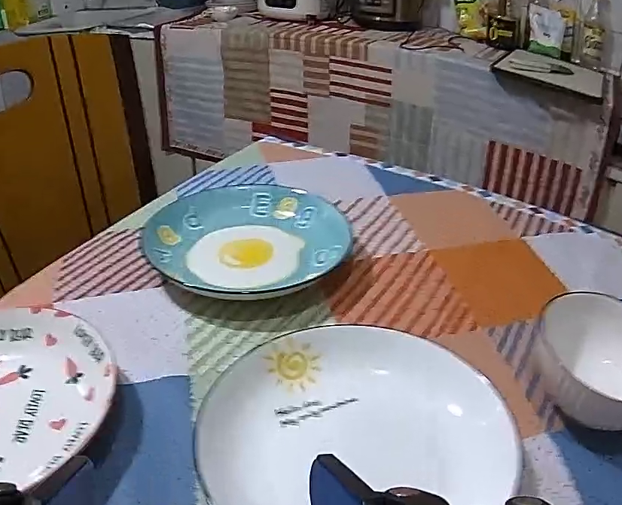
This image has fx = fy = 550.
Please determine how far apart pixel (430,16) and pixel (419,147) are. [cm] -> Approximately 54.4 cm.
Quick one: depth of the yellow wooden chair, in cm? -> It's 67.6 cm away.
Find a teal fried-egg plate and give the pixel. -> (245,251)
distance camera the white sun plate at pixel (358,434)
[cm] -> 35.8 cm or so.
